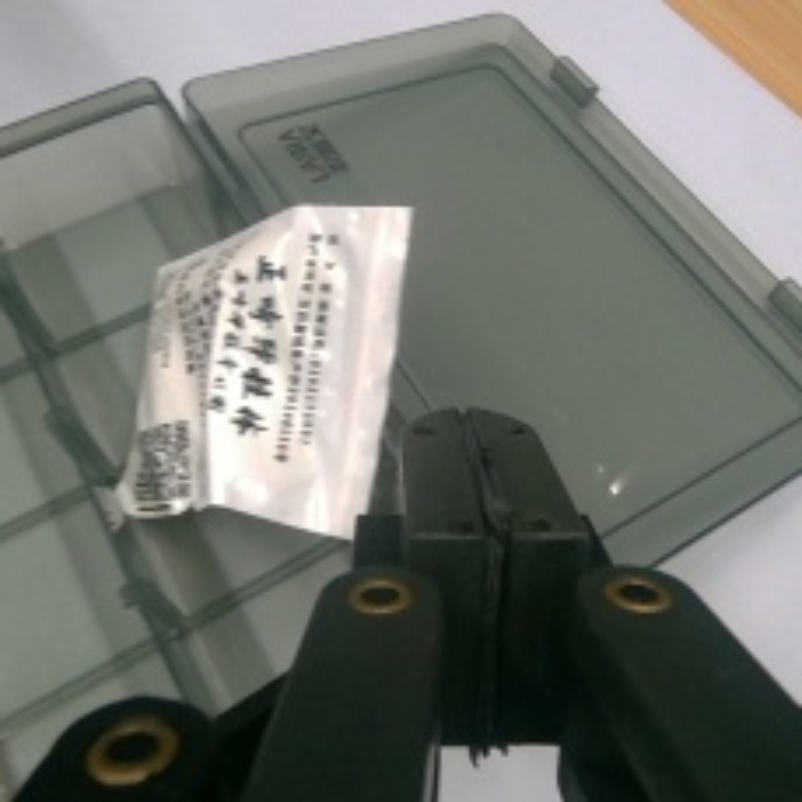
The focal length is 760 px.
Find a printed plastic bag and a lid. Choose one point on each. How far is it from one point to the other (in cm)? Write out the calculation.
Printed plastic bag: pixel (274, 316), depth ≈ 18.4 cm
Lid: pixel (600, 323), depth ≈ 24.1 cm
Offset in the image plane ≈ 9.4 cm
Depth offset = 24.1 − 18.4 = 5.7 cm
Straight-line distance = √(offset in the image plane² + depth offset²) = √(9.4² + 5.7²) = 11.0 cm
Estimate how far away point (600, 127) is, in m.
0.280
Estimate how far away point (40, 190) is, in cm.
23.7
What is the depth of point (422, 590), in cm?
7.1
